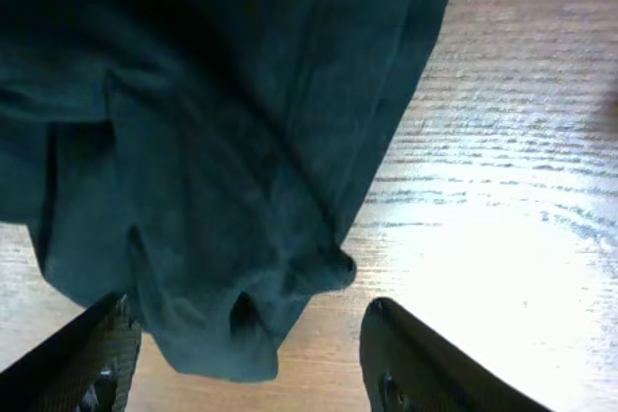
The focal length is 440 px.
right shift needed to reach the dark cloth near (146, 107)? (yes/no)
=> No.
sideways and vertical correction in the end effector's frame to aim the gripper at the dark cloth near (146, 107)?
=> Left by 1.3 inches and up by 1.6 inches.
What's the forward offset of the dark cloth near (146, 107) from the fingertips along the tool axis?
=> 2.7 inches.
